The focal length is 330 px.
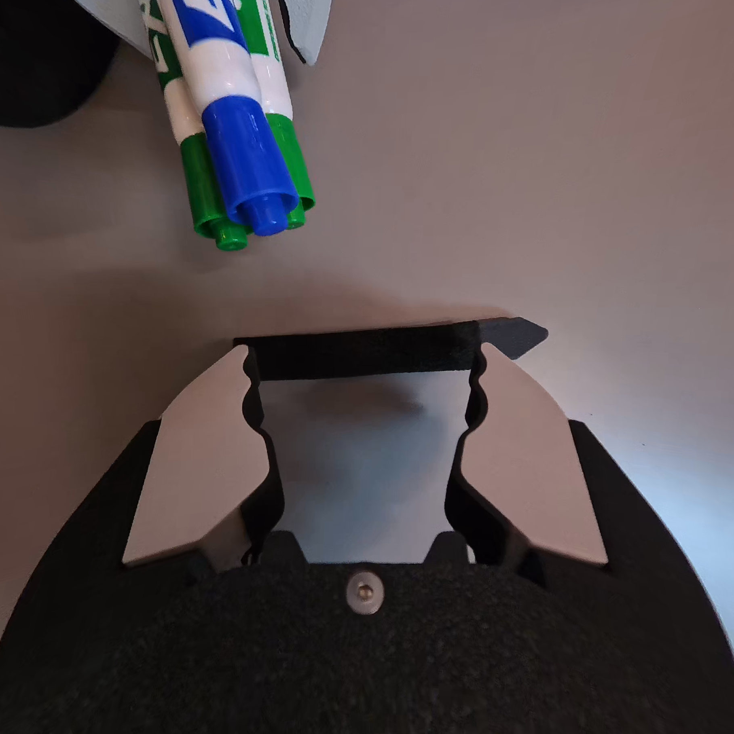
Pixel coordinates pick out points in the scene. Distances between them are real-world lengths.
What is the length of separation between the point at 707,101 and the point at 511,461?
8.47 inches

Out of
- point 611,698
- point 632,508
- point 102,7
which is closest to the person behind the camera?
point 611,698

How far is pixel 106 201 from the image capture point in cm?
15.0

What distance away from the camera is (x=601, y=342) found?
0.161 metres

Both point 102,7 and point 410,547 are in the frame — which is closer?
point 102,7

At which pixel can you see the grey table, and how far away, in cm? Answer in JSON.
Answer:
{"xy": [523, 186], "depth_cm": 15.6}

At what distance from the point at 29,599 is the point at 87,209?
16.6 centimetres

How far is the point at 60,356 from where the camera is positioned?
0.153 metres

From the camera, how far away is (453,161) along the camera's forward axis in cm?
15.5

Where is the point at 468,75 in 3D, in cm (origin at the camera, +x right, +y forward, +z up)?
(4.8, 15.3, 13.8)

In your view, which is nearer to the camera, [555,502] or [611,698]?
[611,698]

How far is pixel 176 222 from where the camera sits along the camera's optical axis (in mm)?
152

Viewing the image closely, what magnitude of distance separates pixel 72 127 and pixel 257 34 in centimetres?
12.6

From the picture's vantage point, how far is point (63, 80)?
138mm

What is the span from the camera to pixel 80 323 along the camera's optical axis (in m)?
0.153

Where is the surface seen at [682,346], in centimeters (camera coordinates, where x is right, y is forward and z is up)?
(15.7, 16.2, 1.0)

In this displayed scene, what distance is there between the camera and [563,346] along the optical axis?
161 mm

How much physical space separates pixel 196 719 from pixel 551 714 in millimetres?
42
